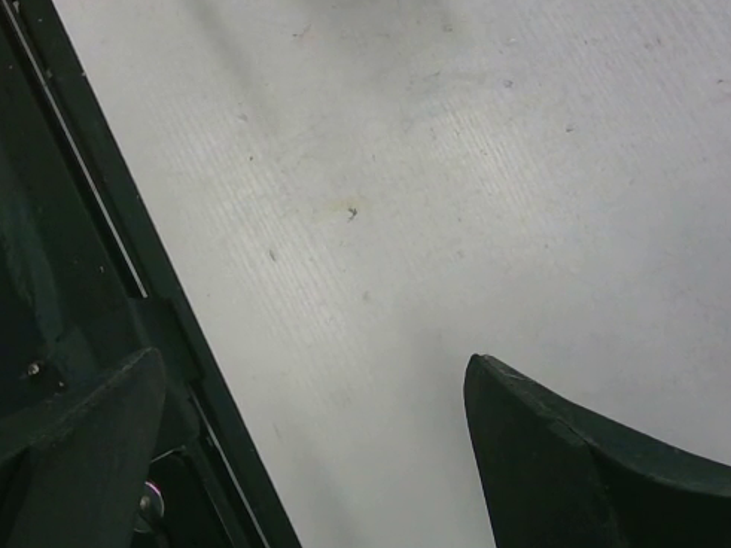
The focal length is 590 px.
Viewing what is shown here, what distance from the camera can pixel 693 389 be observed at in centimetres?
28.5

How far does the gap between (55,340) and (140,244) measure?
0.078m

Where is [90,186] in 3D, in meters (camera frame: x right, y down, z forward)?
(-0.166, -0.053, 0.343)

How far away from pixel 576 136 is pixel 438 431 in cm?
16.3

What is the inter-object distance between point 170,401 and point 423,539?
15.9cm

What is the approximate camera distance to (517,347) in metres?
0.299

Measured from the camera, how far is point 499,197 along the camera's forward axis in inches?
11.90

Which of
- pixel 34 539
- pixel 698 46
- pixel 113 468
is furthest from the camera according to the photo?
pixel 698 46

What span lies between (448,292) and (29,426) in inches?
9.35

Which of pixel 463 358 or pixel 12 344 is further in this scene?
pixel 12 344

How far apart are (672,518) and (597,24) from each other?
287 millimetres

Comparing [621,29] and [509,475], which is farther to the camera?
[621,29]

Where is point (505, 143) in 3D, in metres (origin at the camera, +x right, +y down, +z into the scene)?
(0.070, -0.065, 0.303)

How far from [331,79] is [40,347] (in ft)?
0.767

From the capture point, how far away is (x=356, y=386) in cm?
31.2

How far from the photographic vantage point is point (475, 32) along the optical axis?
306 mm

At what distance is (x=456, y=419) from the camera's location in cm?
30.3

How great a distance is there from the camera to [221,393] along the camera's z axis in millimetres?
328

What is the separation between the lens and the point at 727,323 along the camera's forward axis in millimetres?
284

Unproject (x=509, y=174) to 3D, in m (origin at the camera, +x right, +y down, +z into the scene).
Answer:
(0.072, -0.050, 0.302)

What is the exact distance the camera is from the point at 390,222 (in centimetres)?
31.1

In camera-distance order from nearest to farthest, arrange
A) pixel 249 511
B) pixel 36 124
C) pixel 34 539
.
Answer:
pixel 34 539 → pixel 249 511 → pixel 36 124

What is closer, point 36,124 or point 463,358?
point 463,358
